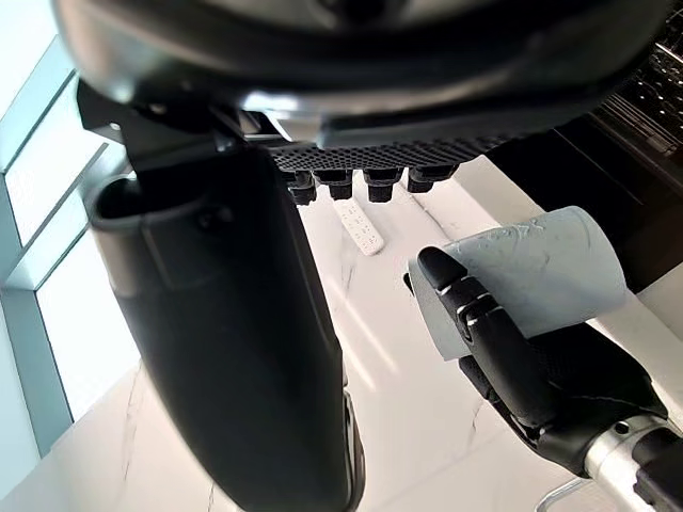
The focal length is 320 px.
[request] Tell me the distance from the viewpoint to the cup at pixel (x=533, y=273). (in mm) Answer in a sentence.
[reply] It's about 196 mm away.
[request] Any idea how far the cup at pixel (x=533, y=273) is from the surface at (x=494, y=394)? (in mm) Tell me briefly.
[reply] Looks like 85 mm.
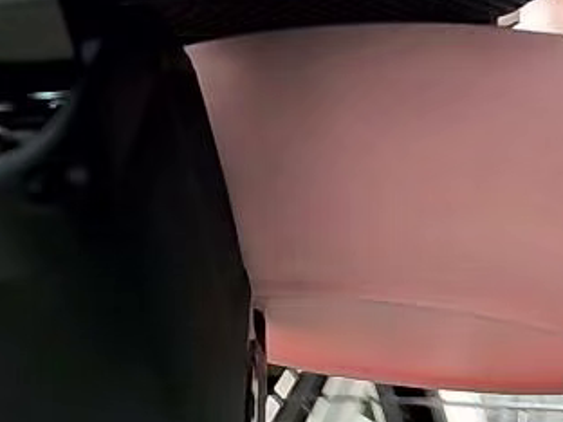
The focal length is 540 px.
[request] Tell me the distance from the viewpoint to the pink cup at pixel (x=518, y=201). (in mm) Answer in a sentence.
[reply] It's about 87 mm away.
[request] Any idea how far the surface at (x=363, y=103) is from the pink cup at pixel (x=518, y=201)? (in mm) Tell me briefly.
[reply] Looks like 31 mm.
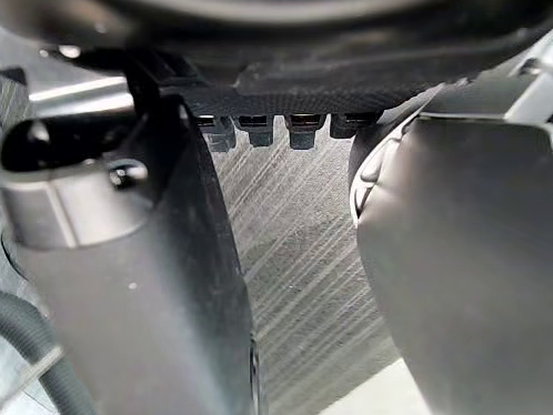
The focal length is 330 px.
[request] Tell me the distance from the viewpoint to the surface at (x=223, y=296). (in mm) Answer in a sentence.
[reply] It's about 62 mm away.
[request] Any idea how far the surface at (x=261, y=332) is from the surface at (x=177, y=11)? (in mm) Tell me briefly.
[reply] Looks like 793 mm.
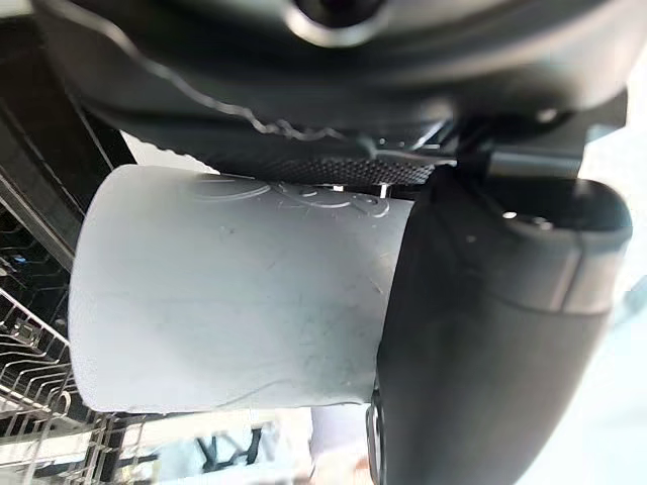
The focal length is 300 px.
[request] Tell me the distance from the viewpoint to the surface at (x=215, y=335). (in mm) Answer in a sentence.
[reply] It's about 74 mm away.
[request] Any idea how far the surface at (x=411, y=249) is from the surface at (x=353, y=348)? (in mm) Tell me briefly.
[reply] Looks like 33 mm.
